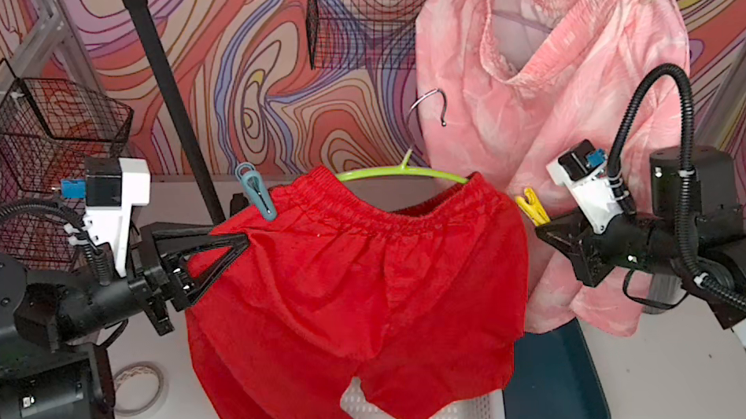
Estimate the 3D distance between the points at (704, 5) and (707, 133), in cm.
27.8
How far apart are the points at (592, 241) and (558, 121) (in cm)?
13.6
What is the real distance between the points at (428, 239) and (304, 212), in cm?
15.0
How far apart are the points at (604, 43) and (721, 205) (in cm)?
19.0
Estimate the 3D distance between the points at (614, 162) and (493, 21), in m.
0.261
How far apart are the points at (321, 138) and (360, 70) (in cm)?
17.7
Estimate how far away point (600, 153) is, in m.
0.576
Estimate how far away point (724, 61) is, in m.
1.061
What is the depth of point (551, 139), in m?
0.644
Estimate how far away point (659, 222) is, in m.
0.566
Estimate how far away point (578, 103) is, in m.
0.610
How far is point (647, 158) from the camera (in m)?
0.539
